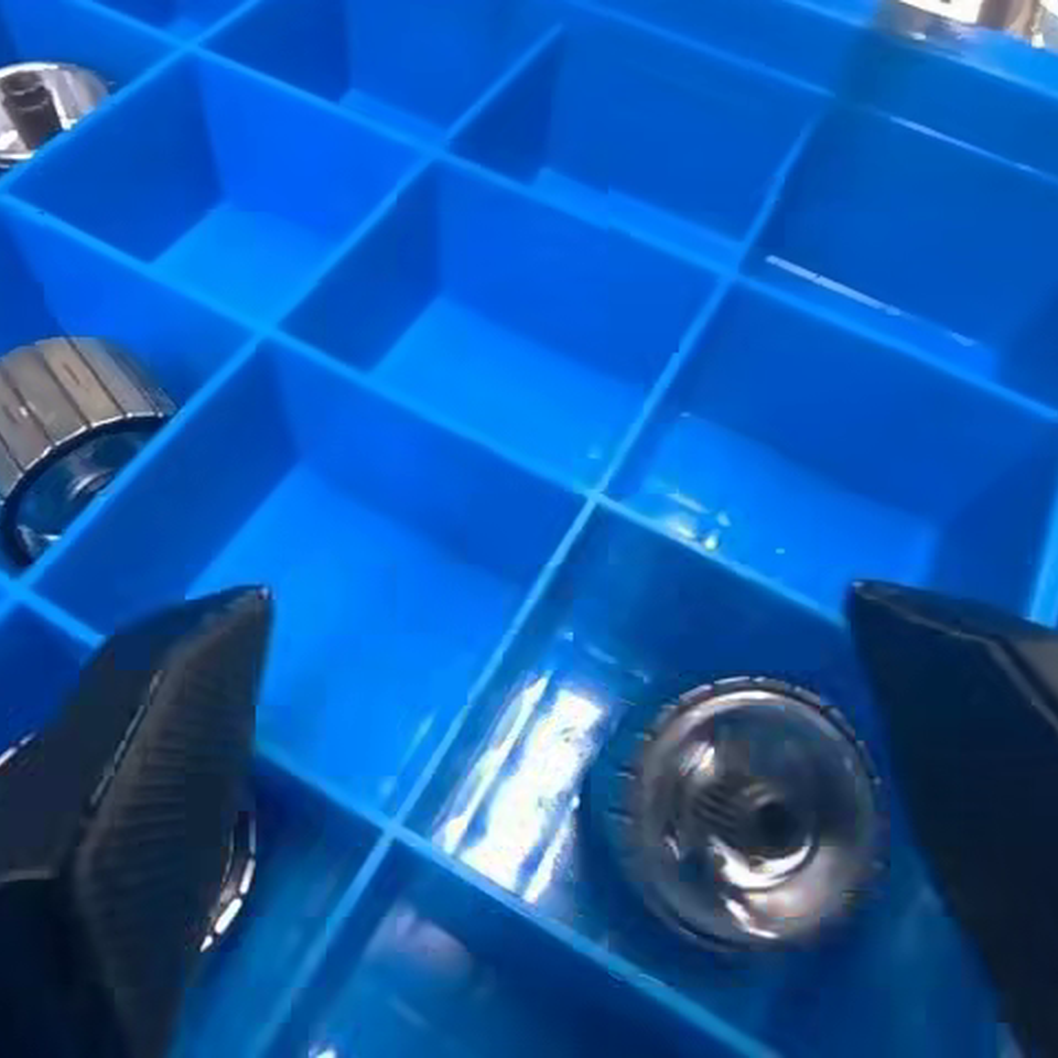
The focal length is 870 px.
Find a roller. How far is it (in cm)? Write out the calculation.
Location: (741, 803)
Opposite edges: (630, 883), (859, 752)
Size in pixels = sqrt((859 - 630)^2 + (883 - 752)^2) = 264 px
True size ≈ 3.2 cm
Depth = focal length * true size / size in pixels = 870 * 3.2 / 264 = 10.5 cm
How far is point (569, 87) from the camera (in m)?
0.182
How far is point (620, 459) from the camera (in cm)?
12.5
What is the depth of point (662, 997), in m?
0.086
